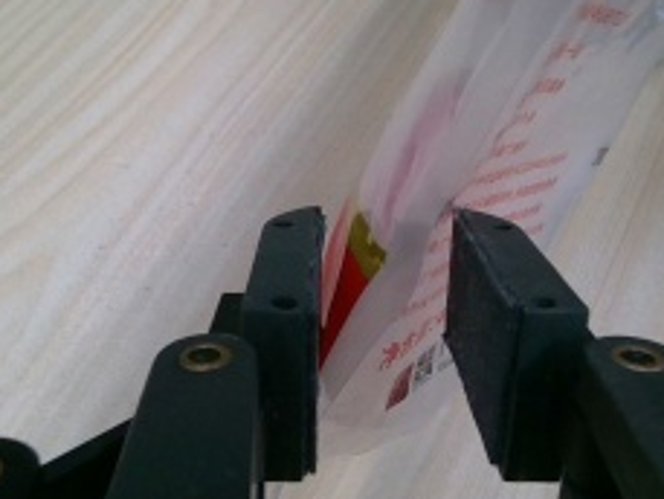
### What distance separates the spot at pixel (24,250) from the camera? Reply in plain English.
Judging by eye, the spot at pixel (24,250) is 20.0 cm from the camera.

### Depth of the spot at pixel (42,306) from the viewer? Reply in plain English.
The camera is separated from the spot at pixel (42,306) by 19.3 cm.

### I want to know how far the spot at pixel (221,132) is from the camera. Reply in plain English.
The camera depth at the spot at pixel (221,132) is 22.6 cm.

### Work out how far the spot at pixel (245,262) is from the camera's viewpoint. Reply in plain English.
The distance from the camera to the spot at pixel (245,262) comes out to 20.5 cm.

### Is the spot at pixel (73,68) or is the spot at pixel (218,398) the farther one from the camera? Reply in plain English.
Ranking the spot at pixel (73,68) and the spot at pixel (218,398) by depth, the farther comes out as the spot at pixel (73,68).

